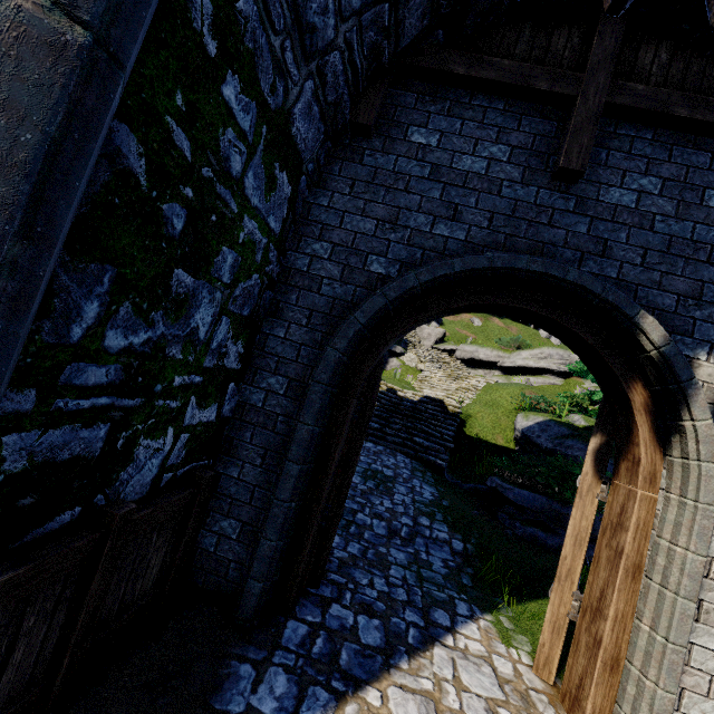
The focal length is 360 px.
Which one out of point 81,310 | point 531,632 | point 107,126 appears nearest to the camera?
point 107,126

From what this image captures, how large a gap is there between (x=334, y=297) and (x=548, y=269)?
202cm

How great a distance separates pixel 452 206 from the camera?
3.66 metres

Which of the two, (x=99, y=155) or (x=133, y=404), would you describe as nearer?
(x=99, y=155)

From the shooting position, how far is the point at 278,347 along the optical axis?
3.66 meters

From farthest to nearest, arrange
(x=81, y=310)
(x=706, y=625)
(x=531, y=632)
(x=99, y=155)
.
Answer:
1. (x=531, y=632)
2. (x=706, y=625)
3. (x=81, y=310)
4. (x=99, y=155)

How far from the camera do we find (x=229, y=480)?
3.56m

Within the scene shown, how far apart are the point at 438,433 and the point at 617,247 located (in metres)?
9.93

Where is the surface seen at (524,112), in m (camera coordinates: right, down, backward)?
(1.74, -2.54, -3.70)

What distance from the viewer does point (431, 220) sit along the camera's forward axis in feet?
12.0

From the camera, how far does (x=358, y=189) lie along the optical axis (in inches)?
149

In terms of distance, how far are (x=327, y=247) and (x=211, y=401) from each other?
1.91 meters

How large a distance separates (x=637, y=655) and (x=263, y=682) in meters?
3.05

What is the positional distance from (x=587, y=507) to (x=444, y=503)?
477 centimetres

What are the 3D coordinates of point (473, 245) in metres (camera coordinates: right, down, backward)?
(1.17, -1.12, -3.59)

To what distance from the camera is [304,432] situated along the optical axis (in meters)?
3.27

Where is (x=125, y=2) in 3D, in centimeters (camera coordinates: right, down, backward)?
(-80, -122, -123)

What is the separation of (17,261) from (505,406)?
1685 cm

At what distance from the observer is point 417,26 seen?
133 inches

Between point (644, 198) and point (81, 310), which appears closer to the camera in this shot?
point (81, 310)

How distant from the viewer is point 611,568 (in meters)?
3.29

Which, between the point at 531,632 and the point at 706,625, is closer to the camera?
the point at 706,625

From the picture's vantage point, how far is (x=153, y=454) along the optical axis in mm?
2527
